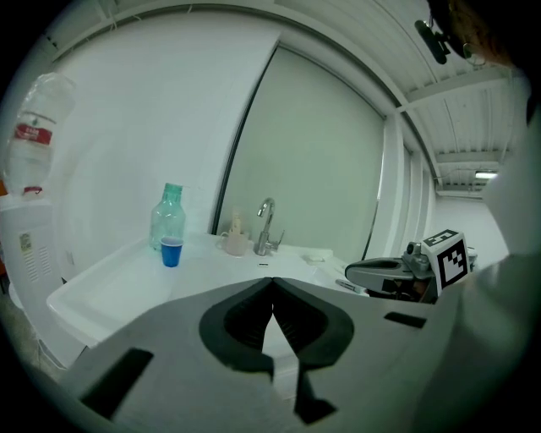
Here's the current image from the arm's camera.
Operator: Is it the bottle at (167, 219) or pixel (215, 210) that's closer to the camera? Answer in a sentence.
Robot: It's the bottle at (167, 219).
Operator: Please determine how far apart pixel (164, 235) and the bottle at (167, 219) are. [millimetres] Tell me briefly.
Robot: ~59 mm
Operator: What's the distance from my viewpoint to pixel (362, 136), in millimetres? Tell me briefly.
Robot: Looks like 1007 mm.
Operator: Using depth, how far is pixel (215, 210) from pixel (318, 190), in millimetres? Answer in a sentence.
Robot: My estimate is 689 mm.
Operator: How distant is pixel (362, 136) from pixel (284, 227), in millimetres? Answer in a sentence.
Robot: My estimate is 1228 mm.
